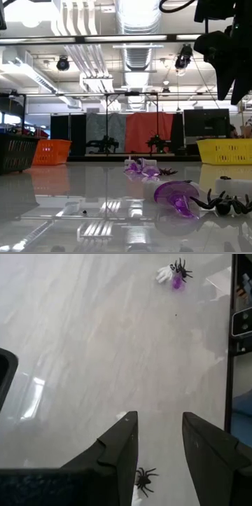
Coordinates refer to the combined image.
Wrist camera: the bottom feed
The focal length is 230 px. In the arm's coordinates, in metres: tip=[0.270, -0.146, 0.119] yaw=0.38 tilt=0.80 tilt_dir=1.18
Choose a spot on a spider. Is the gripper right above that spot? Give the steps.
Spider: pixel (145, 479)
Where the gripper would land: (72, 424)
Offset right in the picture ≈ 0.080 m
Offset up in the picture ≈ -0.058 m
Picture right, in the arm's axes = (cos(yaw), sin(yaw)) = (cos(0.38), sin(0.38)) = (0.929, 0.371)
Picture up, in the arm's axes = (-sin(yaw), cos(yaw)) = (-0.371, 0.929)
Move = offset right × picture right + offset up × picture up = 0.080 × (0.929, 0.371) + (-0.058) × (-0.371, 0.929) = (0.096, -0.024) m
Goal = tip + move = (0.270, -0.146) + (0.096, -0.024) = (0.366, -0.170) m
Length of the move = √(0.096² + (-0.024)²) = 0.099 m
Lined up (within 0.02 m)? 0.099 ≥ 0.02, so no
